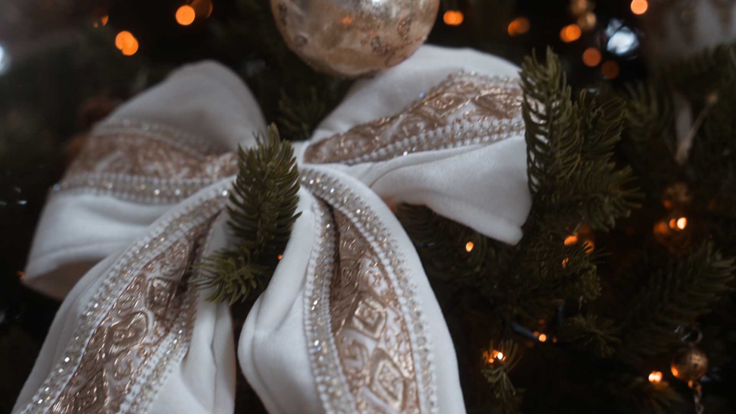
- Using depth, how far is the artificial fir branch at pixel (572, 151) from the point at (375, 289)?
- 13 centimeters
- distance camera the green pine sprig at pixel (255, 220)
- 49 centimeters
- Of the point at (693, 35) and the artificial fir branch at pixel (572, 151), is the latter farther from the camera? Reply YES or NO.
- NO
- How far is the point at (623, 342) from where the picture was taken?
- 55 centimeters
- i need the depth for the point at (375, 289)
- 46 centimeters
- please estimate depth for the point at (682, 187)
- 60 centimeters
